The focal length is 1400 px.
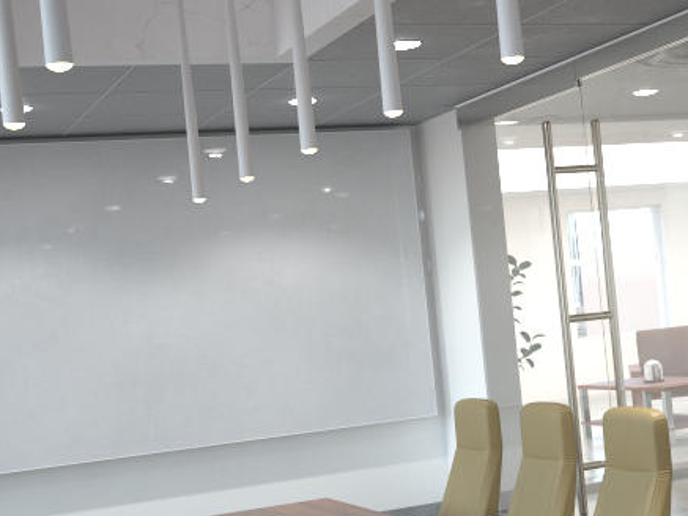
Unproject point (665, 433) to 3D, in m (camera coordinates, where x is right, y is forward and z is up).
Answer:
(1.31, 5.58, -0.72)

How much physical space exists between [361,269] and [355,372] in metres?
0.86

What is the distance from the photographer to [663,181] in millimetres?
8550

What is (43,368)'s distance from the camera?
1091 centimetres

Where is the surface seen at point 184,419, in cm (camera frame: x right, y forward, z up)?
(-125, 1123, -128)

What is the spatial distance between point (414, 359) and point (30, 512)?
3.33m

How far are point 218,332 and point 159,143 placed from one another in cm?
156

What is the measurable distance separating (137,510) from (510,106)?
4.35 meters

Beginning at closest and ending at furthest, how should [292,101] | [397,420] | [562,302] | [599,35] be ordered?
[599,35]
[562,302]
[292,101]
[397,420]

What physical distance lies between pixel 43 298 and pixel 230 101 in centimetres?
220

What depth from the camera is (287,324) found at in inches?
455

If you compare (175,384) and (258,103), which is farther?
(175,384)

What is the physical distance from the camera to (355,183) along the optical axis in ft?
38.9

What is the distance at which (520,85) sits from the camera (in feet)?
33.6

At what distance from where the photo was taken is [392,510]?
39.2 ft

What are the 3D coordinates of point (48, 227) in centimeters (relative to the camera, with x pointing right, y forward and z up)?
(-224, 1101, 22)

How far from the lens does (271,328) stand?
37.8ft

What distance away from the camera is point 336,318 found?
1171 centimetres

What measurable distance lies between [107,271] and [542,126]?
368 cm

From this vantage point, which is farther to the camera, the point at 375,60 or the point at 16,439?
the point at 16,439

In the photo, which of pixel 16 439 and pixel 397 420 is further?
pixel 397 420

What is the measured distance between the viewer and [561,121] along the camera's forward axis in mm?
9734

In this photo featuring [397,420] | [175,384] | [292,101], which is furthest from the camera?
[397,420]
